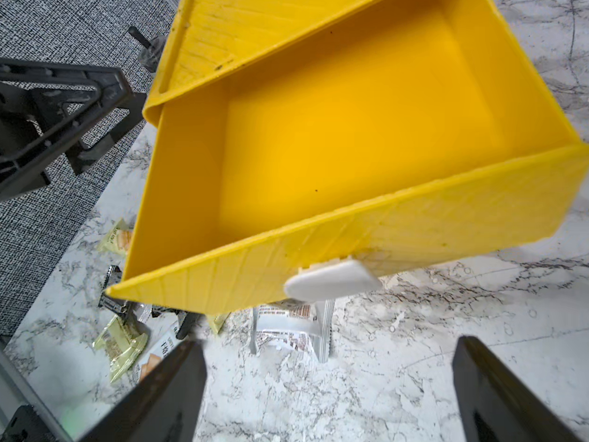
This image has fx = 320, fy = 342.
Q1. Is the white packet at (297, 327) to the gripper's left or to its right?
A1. left

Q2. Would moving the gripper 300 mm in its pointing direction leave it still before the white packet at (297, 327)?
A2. No

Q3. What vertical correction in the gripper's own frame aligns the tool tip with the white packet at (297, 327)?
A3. Down: 167 mm

